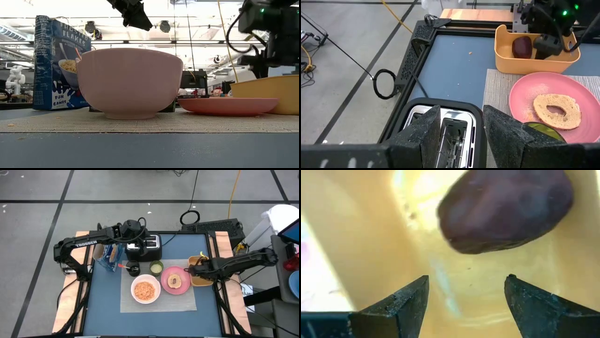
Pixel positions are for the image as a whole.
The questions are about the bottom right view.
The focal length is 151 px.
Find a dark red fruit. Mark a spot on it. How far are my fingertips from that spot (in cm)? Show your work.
Where the fingertips would meet: pixel (465, 280), depth ≈ 10.9 cm
Dark red fruit: pixel (506, 209), depth ≈ 8.1 cm
Ahead = object depth − fingertip depth = 8.1 − 10.9 = -2.8 cm
Right of the fingertips ≈ 2.0 cm
Down from the fingertips ≈ -4.3 cm
Distance = √(ahead² + right² + down²) = √((-2.8)² + 2.0² + (-4.3)²) = 5.5 cm
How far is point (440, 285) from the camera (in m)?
0.152
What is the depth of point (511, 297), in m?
0.092
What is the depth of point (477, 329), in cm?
15.6
